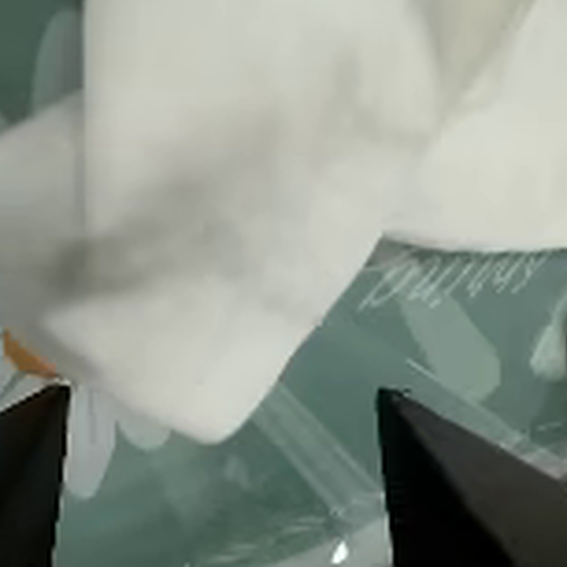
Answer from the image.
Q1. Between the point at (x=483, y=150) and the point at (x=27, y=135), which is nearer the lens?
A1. the point at (x=27, y=135)

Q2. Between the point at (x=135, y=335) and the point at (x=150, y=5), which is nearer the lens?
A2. the point at (x=150, y=5)

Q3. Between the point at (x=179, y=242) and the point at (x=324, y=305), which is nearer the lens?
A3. the point at (x=179, y=242)

